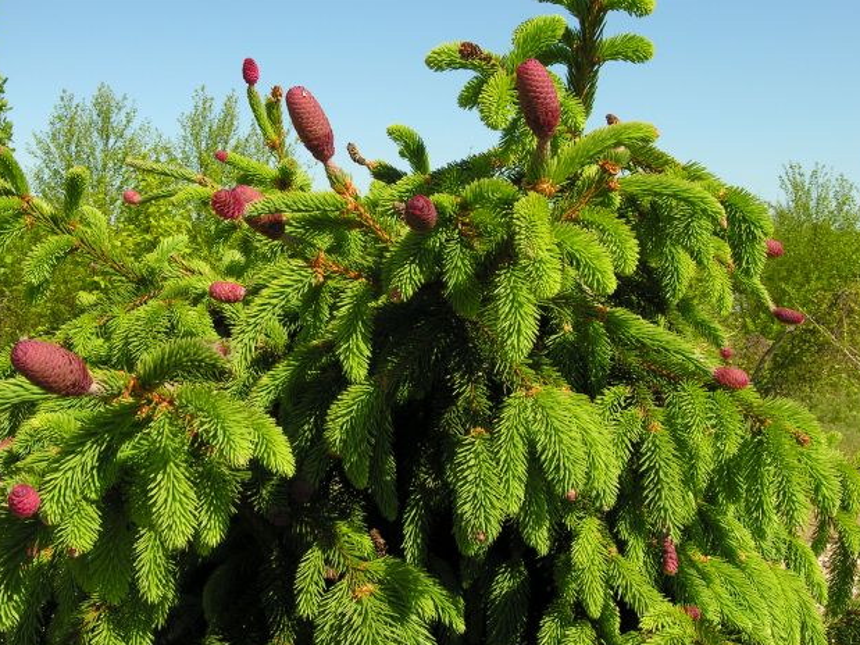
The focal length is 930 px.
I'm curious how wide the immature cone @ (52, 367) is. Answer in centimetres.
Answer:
3.5 centimeters
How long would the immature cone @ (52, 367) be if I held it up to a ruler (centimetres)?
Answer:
6.5 centimeters
